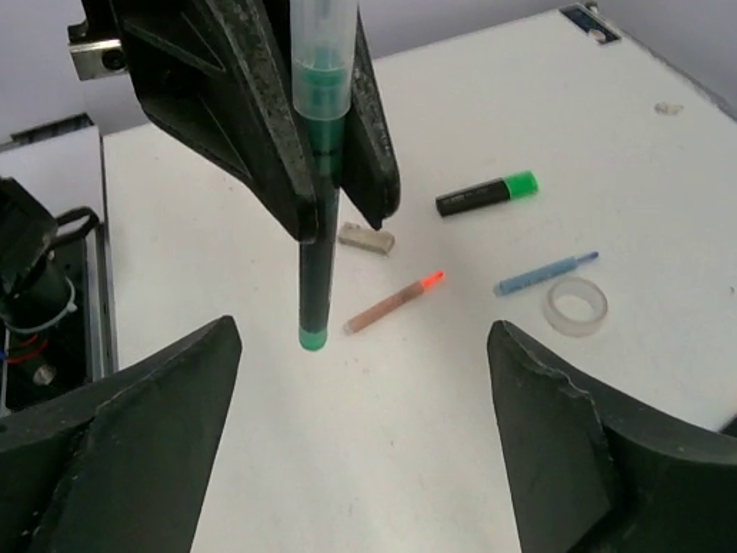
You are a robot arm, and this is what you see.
Query: Tell me if pixel [543, 180] is beyond 13 in from the camera.
Result: yes
Query: Any idea how far pixel [532, 246] is from pixel [33, 419] in inches? Tell me briefly.
Result: Around 19.7 in, point to point.
Query: Could you estimate how far pixel [532, 246] is from the camera in inches? Tell me briefly.
Result: Around 21.1 in.
Query: Could you estimate how far pixel [212, 199] is from the camera in inches? Tell me briefly.
Result: Depth: 24.6 in.
